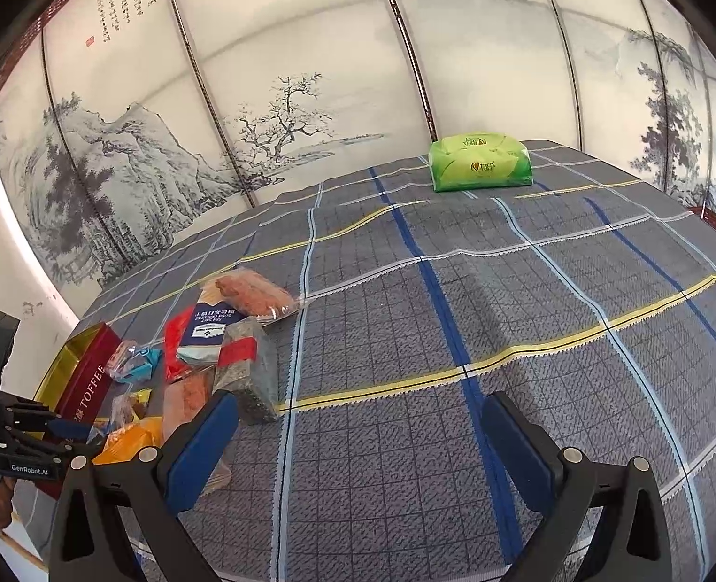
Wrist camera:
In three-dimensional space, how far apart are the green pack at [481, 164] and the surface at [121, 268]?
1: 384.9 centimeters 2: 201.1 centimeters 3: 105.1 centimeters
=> 3
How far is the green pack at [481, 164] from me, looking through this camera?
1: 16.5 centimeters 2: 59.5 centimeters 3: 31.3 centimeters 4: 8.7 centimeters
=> 3
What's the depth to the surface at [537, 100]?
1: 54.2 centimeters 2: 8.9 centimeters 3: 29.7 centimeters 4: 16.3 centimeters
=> 1
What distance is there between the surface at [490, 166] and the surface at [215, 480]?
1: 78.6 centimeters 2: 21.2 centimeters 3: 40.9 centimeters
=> 3
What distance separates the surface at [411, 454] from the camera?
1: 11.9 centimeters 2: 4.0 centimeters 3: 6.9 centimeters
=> 1
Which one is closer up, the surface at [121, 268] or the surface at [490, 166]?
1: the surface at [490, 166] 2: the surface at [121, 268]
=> 1
